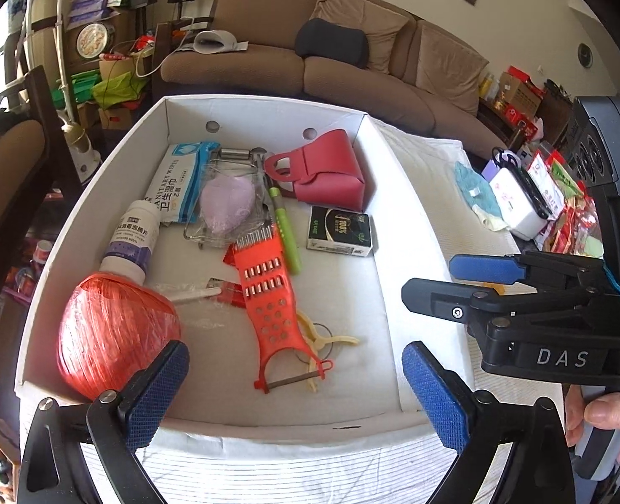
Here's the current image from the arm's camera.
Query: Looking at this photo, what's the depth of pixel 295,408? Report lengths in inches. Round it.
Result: 8 in
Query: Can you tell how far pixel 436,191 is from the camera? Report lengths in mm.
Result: 493 mm
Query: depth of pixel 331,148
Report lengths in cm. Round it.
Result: 32 cm
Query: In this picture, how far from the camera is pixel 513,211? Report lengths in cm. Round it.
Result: 49 cm
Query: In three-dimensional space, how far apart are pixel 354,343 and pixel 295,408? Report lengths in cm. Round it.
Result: 9 cm
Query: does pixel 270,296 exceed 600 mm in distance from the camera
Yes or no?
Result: No
